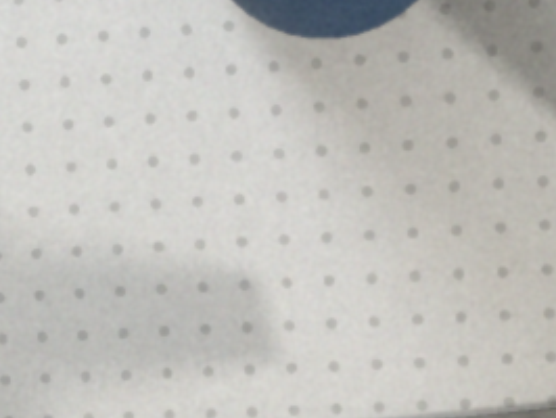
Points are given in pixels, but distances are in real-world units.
Between the spot at pixel x=502, y=76 and the spot at pixel x=233, y=136, the distance is 6.4 cm.
The camera depth at the spot at pixel x=345, y=358 is 20.0 cm.
Seen from the camera, the spot at pixel x=233, y=136 lies at a depth of 20.8 cm.
In camera coordinates, the spot at pixel x=442, y=103 has a depth of 19.8 cm.
The distance between the lens and the spot at pixel x=502, y=76 is 19.5 cm.
The spot at pixel x=274, y=235 appears at a camera distance of 20.5 cm.
The direct distance between the spot at pixel x=47, y=345 and the spot at pixel x=442, y=103 works out to 11.1 cm.
